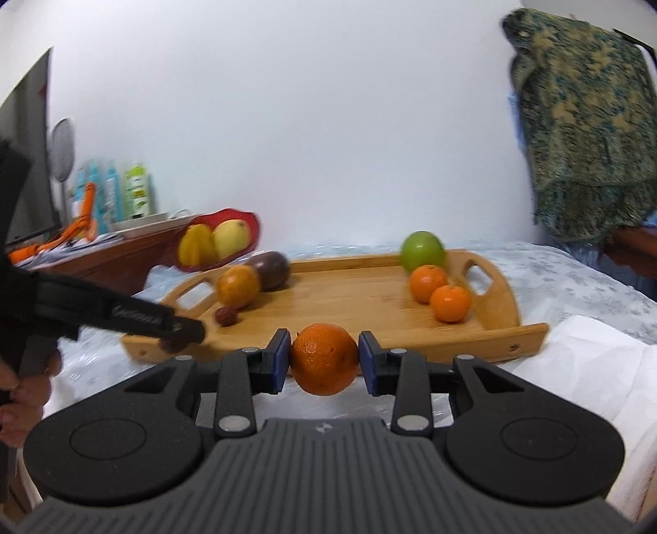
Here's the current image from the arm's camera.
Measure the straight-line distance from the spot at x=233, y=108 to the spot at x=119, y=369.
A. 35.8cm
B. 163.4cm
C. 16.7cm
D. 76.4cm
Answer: D
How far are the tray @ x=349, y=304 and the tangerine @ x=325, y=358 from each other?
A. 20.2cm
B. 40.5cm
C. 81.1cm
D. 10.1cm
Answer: A
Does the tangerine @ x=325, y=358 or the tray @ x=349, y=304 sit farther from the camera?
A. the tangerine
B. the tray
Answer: B
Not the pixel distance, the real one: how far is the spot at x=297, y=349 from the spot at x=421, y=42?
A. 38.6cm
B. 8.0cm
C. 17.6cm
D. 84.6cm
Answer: D
